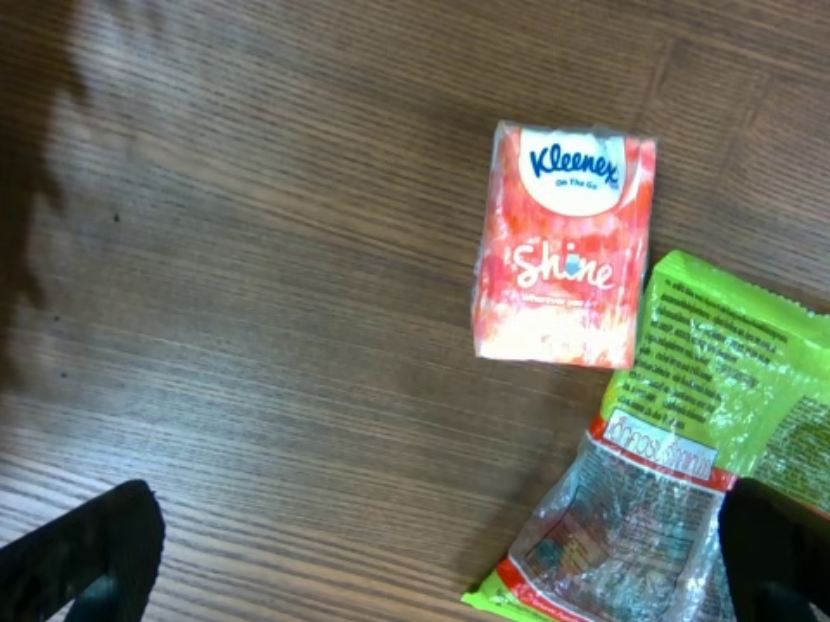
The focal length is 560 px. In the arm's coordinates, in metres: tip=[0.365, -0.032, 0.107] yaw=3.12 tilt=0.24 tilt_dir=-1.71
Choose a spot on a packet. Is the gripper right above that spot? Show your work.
Packet: pixel (571, 178)
Spot straight below the gripper: (432, 332)
Offset right in the image: about 0.042 m
Offset up in the image: about 0.057 m
Image right, in the arm's axes = (cos(yaw), sin(yaw)) = (cos(3.12), sin(3.12)) = (-1.000, 0.022)
Image up, in the arm's axes = (-sin(yaw), cos(yaw)) = (-0.022, -1.000)
Move = offset right * image right + offset up * image up = 0.042 * (-1.000, 0.022) + 0.057 * (-0.022, -1.000) = (-0.043, -0.056) m
New position = tip + move = (0.365, -0.032) + (-0.043, -0.056) = (0.322, -0.088) m
Distance to move = sqrt((-0.043)^2 + (-0.056)^2) = 0.071 m
Lined up (within 0.02 m)? 0.071 >= 0.02, so no
